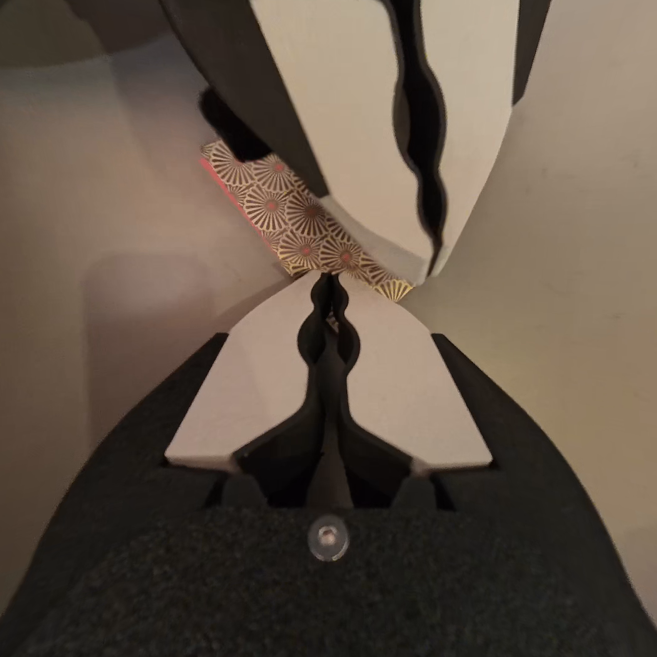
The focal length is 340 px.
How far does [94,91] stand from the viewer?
145 mm

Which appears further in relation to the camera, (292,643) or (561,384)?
(561,384)

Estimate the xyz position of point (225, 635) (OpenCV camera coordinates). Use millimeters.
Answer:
(-12, 36, 43)

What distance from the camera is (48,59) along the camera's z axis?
0.475ft

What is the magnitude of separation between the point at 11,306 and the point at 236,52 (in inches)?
5.69

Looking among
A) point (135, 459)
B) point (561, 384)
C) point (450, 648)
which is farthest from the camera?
point (561, 384)

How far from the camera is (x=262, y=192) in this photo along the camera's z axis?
0.477 feet

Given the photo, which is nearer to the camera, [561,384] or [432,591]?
[432,591]

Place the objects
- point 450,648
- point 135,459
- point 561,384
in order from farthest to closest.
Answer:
point 561,384
point 135,459
point 450,648

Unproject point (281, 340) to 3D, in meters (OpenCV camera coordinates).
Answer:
(-0.013, 0.002, 0.092)

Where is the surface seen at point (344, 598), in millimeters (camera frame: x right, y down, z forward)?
(2, 34, 46)

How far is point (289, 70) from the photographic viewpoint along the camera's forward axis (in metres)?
0.07

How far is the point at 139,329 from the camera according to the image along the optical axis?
5.58 inches

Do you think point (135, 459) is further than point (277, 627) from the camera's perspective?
Yes

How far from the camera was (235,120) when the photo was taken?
0.09 m

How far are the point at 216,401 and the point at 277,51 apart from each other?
0.242 ft

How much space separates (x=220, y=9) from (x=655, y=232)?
195 mm

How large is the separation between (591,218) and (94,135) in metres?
0.23

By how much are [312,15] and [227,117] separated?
1.46 inches

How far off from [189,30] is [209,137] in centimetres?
9.9

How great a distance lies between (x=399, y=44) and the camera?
6.9 cm

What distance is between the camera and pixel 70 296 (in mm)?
141

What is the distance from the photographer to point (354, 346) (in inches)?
3.61
